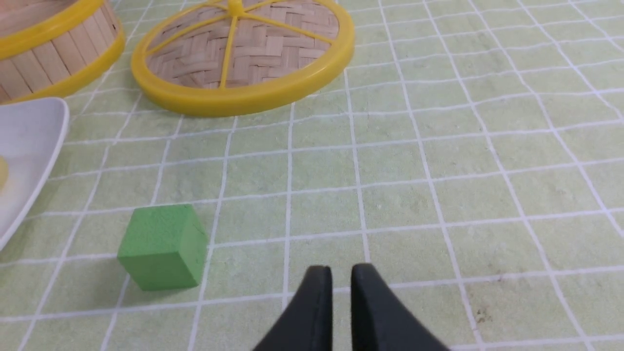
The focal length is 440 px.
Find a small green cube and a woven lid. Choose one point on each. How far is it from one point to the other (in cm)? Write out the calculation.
Small green cube: at (161, 254), depth ≈ 23.7 cm
Woven lid: at (284, 32), depth ≈ 41.9 cm
Difference across the image ≈ 18.8 cm
Depth difference = 41.9 - 23.7 = 18.2 cm
Straight-line distance = √(difference across the image² + depth difference²) = √(18.8² + 18.2²) = 26.2 cm
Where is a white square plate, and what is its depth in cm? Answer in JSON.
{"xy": [33, 120], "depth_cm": 37.9}
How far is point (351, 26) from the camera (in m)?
0.438
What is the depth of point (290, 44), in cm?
40.8
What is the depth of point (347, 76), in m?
0.403
